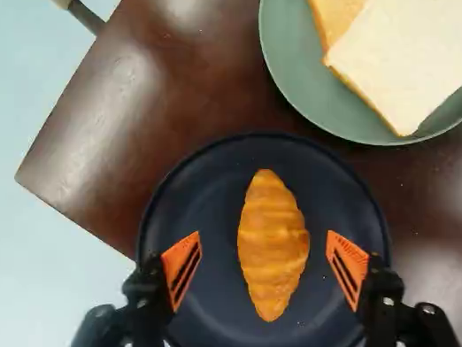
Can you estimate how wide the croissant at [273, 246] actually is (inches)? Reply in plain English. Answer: The real width of the croissant at [273, 246] is roughly 2.6 in.
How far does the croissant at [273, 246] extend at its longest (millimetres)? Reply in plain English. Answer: The length of the croissant at [273, 246] is about 141 mm.
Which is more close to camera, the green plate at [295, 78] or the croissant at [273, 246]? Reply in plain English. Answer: Of the green plate at [295, 78] and the croissant at [273, 246], the one in front from the camera's view is the croissant.
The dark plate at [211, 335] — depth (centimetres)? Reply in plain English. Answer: The range from the camera to the dark plate at [211, 335] is 22.2 cm.
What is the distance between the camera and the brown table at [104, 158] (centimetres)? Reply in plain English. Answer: The estimated depth of the brown table at [104, 158] from the camera is 23.5 cm.
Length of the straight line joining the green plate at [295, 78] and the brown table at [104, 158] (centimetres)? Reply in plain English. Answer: The distance separating the green plate at [295, 78] and the brown table at [104, 158] is roughly 22.5 cm.
